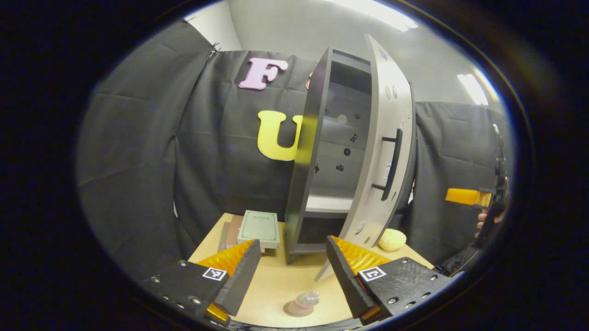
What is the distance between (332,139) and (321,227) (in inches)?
20.03

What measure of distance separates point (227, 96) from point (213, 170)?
1.787 feet

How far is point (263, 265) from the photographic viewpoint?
49.5 cm

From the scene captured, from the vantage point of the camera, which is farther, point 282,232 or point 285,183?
point 285,183

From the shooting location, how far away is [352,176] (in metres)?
0.765

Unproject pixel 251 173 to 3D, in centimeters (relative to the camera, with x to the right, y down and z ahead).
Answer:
(-25.4, 3.5, 85.0)

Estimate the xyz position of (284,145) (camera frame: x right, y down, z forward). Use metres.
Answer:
(-0.057, -0.156, 0.868)

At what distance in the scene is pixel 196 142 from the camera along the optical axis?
0.756 m

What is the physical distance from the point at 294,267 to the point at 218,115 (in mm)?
1017

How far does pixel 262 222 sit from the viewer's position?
2.191ft

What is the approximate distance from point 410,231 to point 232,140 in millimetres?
1635

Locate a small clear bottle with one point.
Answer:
[307, 299]

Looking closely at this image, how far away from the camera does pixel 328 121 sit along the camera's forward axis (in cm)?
70.1

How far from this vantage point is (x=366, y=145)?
74.9 centimetres

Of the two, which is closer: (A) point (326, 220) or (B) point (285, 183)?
(A) point (326, 220)

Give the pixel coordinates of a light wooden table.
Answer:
[276, 285]

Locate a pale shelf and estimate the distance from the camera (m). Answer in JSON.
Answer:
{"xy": [329, 203], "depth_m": 0.515}

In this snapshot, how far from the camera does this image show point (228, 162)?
81.8cm

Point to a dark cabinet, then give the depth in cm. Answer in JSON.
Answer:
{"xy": [303, 184], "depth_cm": 45.6}

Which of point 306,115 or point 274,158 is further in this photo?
point 274,158

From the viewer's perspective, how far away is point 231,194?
850 mm
